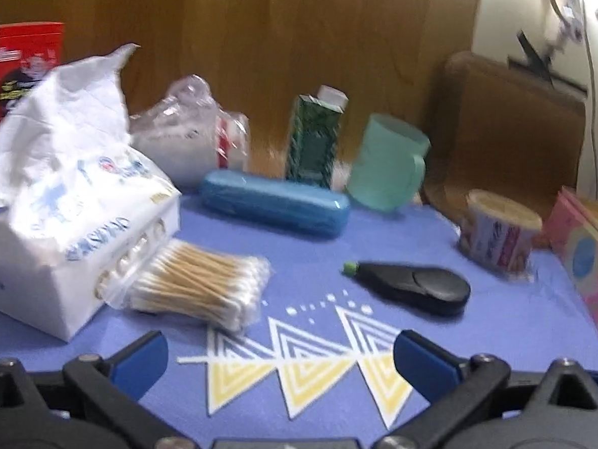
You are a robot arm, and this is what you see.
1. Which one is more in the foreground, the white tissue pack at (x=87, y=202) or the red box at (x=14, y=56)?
white tissue pack
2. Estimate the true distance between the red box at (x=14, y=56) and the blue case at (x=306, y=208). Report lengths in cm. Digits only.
33.1
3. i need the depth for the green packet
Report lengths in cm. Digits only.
35.1
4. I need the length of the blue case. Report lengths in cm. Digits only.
14.0
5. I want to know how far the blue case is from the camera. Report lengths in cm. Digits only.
33.3
